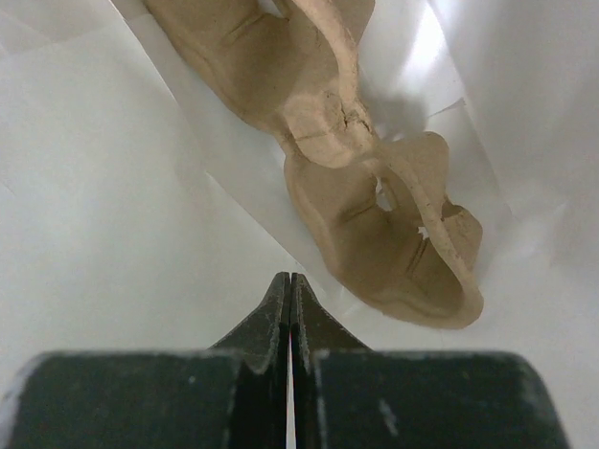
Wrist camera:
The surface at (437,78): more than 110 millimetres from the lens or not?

yes

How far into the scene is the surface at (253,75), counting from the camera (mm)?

The depth is 213 millimetres.

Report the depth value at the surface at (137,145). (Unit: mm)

249 millimetres, roughly.

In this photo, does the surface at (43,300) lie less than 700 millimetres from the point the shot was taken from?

yes

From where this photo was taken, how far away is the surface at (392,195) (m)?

That's 0.23 metres.

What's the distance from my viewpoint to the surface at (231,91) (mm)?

It's 217 millimetres away.

